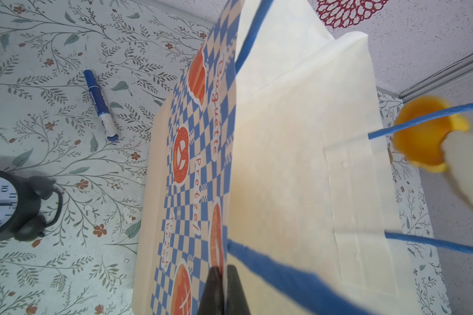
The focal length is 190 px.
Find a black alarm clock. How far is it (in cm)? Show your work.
Location: (1, 198)
Edges: (12, 175), (12, 237)
Apparent span = 237 − 175 = 62 px
True span ≈ 7.9 cm
Distance = focal length × true span / apparent span = 190 × 7.9 / 62 = 24.2 cm
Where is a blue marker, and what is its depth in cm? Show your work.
Location: (102, 111)
Edges: (86, 70), (114, 141)
Apparent span = √((114 − 86)² + (141 − 70)²) = 76 px
True span ≈ 13.4 cm
Distance = focal length × true span / apparent span = 190 × 13.4 / 76 = 33.5 cm
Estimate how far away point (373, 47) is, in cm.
56.8
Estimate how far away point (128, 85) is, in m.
0.381
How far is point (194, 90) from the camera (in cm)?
15.0
